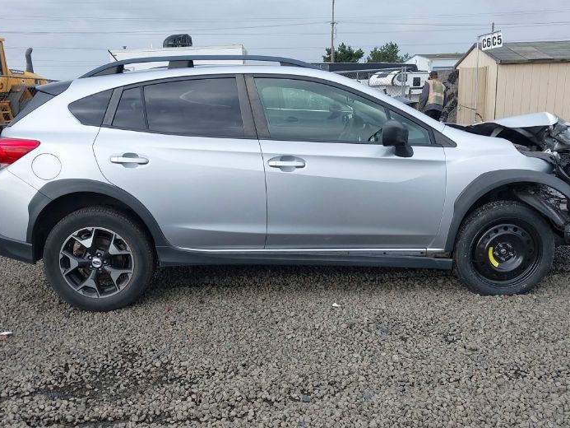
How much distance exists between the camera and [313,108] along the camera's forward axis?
436cm

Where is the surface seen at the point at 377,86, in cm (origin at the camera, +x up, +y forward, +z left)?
(532, 2443, -383)

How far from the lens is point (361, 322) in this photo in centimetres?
411

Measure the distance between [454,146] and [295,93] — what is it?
124cm

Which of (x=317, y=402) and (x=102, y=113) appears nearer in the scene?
(x=317, y=402)

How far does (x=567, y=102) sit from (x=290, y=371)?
1664cm

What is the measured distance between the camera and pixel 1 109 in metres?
15.2

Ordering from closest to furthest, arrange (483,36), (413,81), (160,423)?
1. (160,423)
2. (483,36)
3. (413,81)

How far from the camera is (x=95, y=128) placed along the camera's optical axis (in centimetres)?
420

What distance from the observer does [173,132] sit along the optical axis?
4.23 metres

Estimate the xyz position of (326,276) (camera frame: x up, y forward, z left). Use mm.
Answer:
(-538, 5059, -363)

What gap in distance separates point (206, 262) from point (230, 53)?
9.37m

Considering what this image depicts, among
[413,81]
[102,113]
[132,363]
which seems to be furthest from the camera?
[413,81]

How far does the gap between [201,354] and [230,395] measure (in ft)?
1.78

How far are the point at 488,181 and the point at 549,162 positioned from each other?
556 millimetres

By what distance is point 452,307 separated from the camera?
14.2 ft

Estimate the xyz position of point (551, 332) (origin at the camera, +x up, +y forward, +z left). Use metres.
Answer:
(-0.79, 3.89, -1.77)

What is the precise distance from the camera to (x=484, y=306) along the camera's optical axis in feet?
14.1

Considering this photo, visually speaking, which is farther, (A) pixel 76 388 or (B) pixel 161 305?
(B) pixel 161 305

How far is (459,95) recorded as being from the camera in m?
19.5

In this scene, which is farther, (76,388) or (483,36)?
(483,36)

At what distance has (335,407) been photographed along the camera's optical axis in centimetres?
307

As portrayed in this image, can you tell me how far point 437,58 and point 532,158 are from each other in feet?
191
